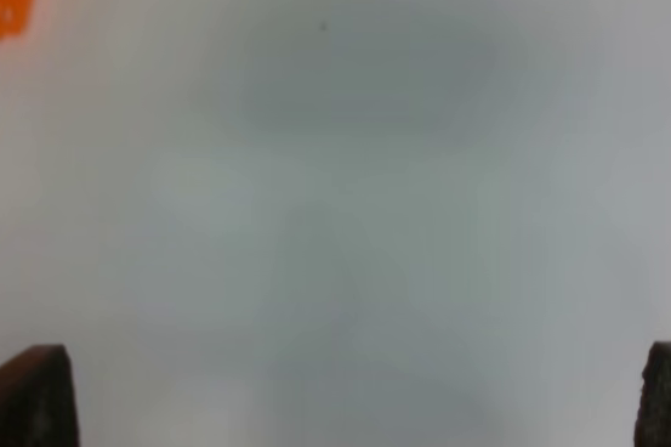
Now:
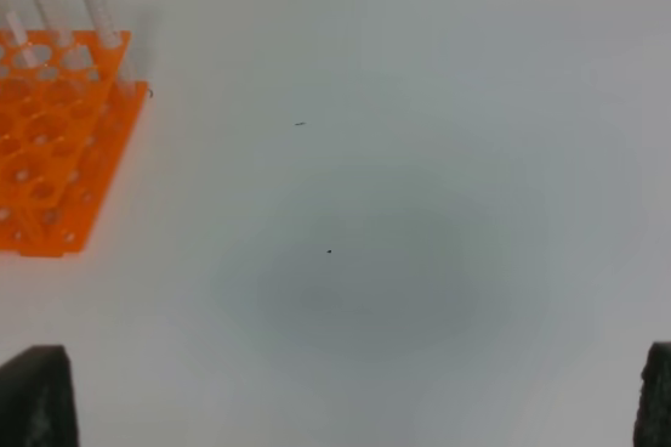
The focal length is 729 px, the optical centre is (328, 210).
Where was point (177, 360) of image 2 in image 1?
[154, 167]
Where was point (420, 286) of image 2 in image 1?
[438, 66]
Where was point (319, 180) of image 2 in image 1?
out of view
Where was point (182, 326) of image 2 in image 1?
[156, 125]
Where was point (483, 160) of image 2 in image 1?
out of view
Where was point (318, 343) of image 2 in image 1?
[316, 143]
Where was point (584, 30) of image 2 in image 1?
out of view
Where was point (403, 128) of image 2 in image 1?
out of view
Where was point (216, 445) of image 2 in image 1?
[207, 265]
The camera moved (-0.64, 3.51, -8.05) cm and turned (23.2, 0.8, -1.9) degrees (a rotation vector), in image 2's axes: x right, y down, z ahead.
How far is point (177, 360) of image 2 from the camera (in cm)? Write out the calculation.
In image 1: (154, 167)
Lens distortion: small
Corrected for the turn = (154, 167) rotated by (-23.2, -0.8, 1.9) degrees = (129, 467)
Parallax in y = 467 - 360 = 107 px
Pixels from centre = 467 - 210 = 257 px
Depth = (focal length · move down - pixels from centre · move ahead) / parallax = (729 · 3.51 - 257 · (-8.05)) / 107 = (2558.79 - (-2068.85)) / 107 = 4627.64 / 107 = 43.2 cm
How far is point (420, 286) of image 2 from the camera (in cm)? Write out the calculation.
In image 1: (438, 66)
Lens distortion: small
Corrected for the turn = (438, 66) rotated by (-23.2, -0.8, 1.9) degrees = (428, 369)
Parallax in y = 369 - 286 = 83 px
Pixels from centre = 369 - 210 = 159 px
Depth = (focal length · move down - pixels from centre · move ahead) / parallax = (729 · 3.51 - 159 · (-8.05)) / 83 = (2558.79 - (-1279.95)) / 83 = 3838.74 / 83 = 46.2 cm
